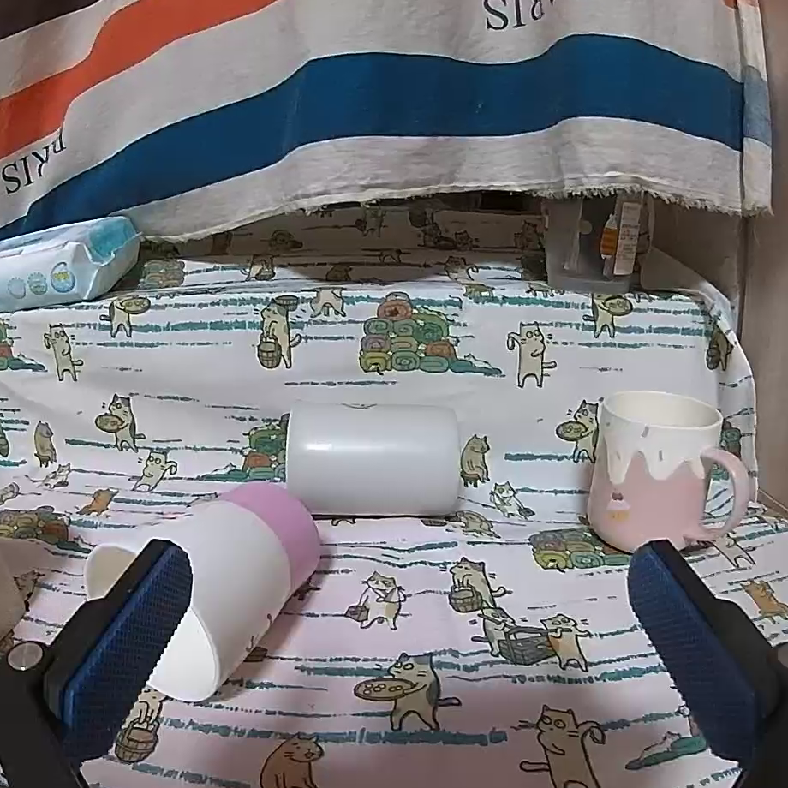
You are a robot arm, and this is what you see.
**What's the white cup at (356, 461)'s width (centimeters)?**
about 7.3 cm

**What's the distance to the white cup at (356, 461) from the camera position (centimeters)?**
about 33.1 cm

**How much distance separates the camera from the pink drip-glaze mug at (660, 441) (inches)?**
about 11.3 in

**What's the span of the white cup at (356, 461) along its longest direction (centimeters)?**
about 11.1 cm

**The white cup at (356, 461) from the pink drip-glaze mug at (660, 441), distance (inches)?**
about 7.4 in

